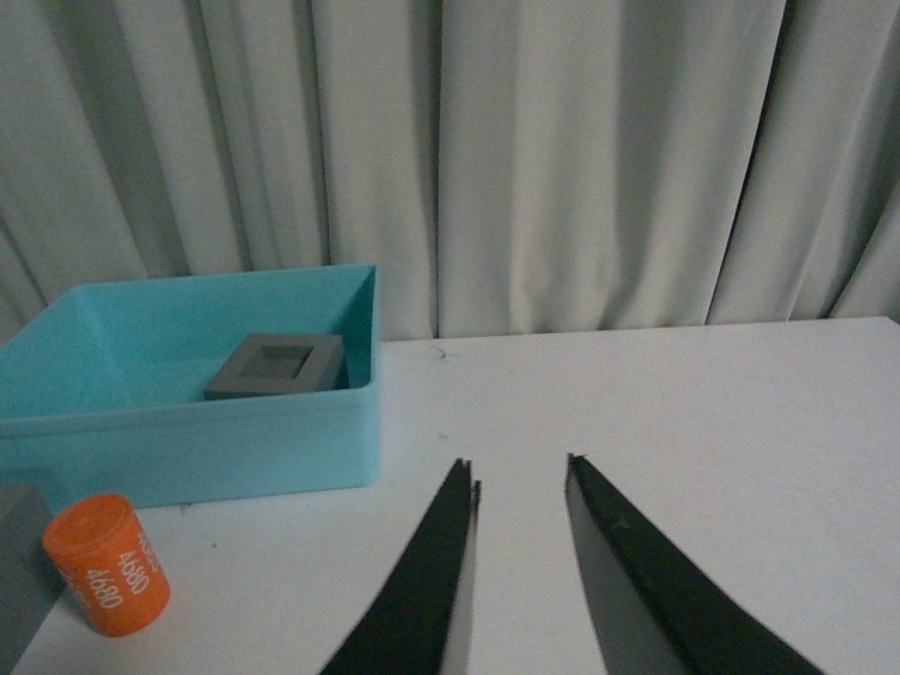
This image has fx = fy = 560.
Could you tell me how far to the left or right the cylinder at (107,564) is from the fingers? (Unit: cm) left by 20.5 cm
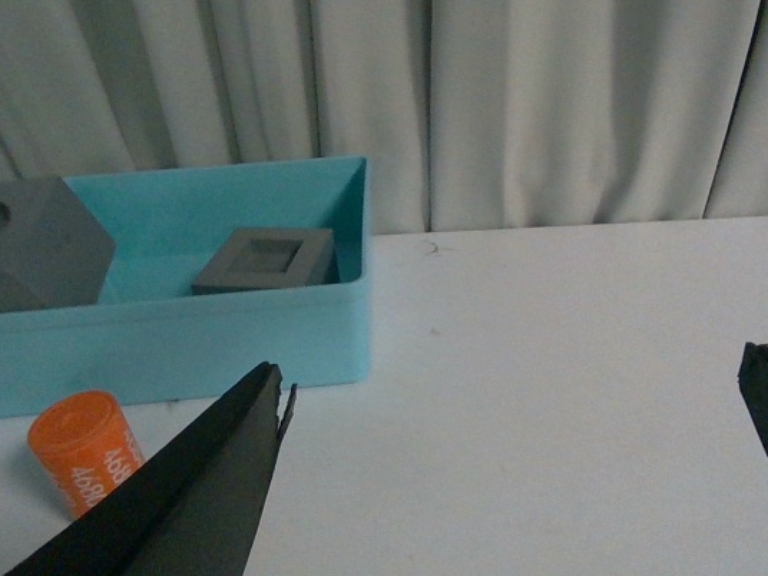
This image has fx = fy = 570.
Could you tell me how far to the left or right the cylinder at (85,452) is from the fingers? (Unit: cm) left by 20.5 cm
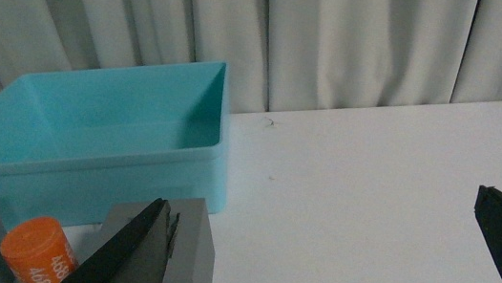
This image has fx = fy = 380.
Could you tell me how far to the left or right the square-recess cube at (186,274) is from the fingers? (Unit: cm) left by 7.8 cm
